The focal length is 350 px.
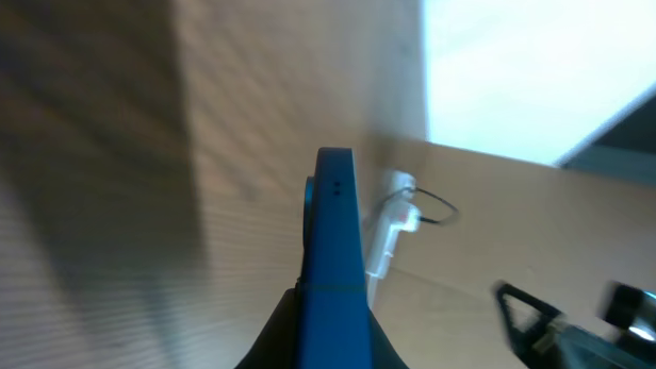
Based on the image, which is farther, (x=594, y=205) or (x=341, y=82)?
(x=594, y=205)

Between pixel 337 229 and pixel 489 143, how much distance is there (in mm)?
993

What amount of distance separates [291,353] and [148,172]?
10.4cm

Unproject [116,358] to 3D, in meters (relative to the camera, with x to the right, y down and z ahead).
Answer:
(-0.090, 0.074, 0.145)

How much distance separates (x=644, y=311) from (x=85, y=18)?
44.3 centimetres

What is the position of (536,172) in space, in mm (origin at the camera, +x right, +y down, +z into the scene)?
(593, -33, 983)

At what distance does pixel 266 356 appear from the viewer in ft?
0.20

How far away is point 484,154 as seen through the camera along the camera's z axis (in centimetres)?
104.3

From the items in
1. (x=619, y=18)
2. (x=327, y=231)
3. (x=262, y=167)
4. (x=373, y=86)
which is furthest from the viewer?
(x=619, y=18)

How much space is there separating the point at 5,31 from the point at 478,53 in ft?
2.08

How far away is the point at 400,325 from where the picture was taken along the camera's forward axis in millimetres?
994

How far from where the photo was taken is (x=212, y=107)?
0.525 ft

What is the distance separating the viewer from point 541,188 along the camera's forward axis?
3.178 ft

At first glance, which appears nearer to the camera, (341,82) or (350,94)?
(341,82)

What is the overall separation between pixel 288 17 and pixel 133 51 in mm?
105

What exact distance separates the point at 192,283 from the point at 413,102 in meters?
0.57

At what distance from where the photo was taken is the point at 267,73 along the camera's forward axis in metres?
0.19

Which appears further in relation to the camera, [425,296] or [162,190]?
[425,296]

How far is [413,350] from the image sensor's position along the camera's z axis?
3.175ft

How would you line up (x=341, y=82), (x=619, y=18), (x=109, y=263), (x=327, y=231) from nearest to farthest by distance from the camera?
1. (x=327, y=231)
2. (x=109, y=263)
3. (x=341, y=82)
4. (x=619, y=18)

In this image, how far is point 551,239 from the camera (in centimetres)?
93.0

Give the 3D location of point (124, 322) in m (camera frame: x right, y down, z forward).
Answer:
(-0.086, 0.058, 0.144)

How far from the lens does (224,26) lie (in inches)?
6.02
